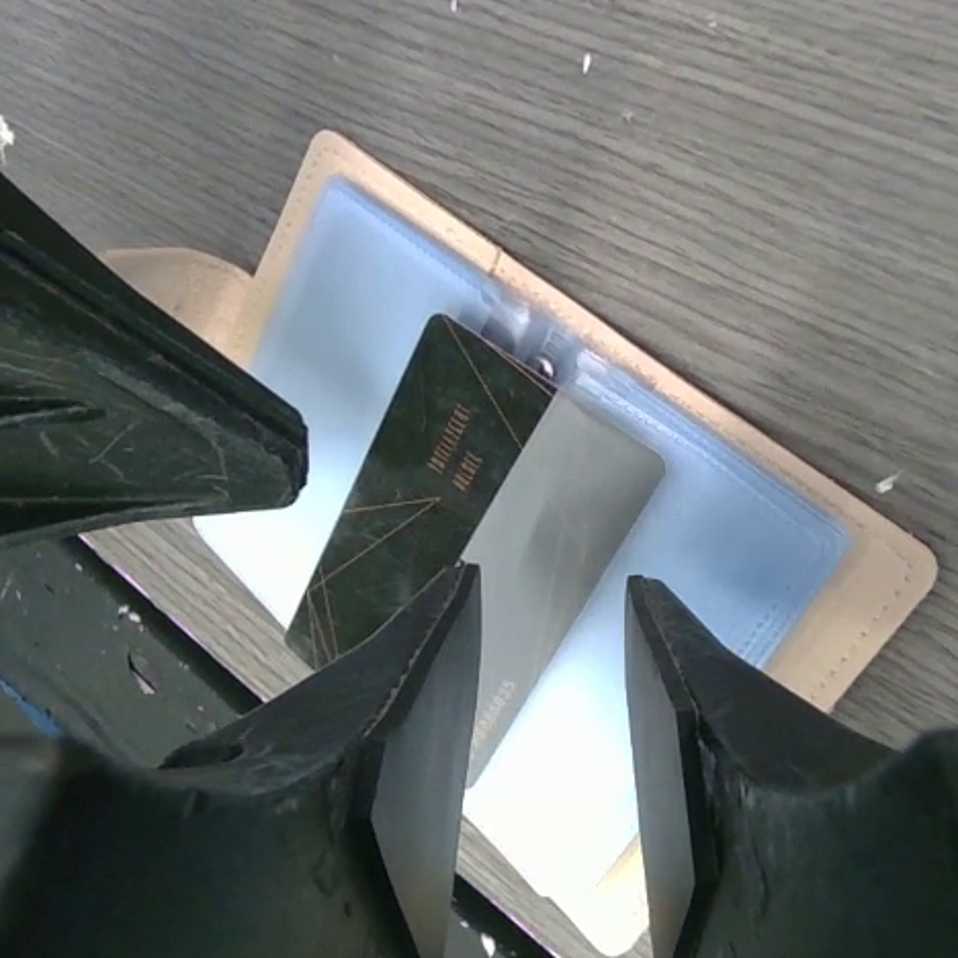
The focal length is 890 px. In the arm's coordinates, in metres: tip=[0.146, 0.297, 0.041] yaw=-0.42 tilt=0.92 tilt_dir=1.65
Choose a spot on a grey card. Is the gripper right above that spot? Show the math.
Grey card: pixel (578, 490)
Spot straight below the gripper: (606, 573)
Error right in the image ≈ -0.006 m
Error up in the image ≈ 0.016 m
Image right, in the arm's axes = (cos(yaw), sin(yaw)) = (cos(-0.42), sin(-0.42)) = (0.913, -0.408)
Image up, in the arm's axes = (-sin(yaw), cos(yaw)) = (0.408, 0.913)
Move = error right × image right + error up × image up = -0.006 × (0.913, -0.408) + 0.016 × (0.408, 0.913) = (0.001, 0.017) m
New position = tip + move = (0.146, 0.297) + (0.001, 0.017) = (0.147, 0.314) m
Distance to move = √(0.001² + 0.017²) = 0.017 m
Lined up (within 0.02 m)? 0.017 < 0.02, so yes
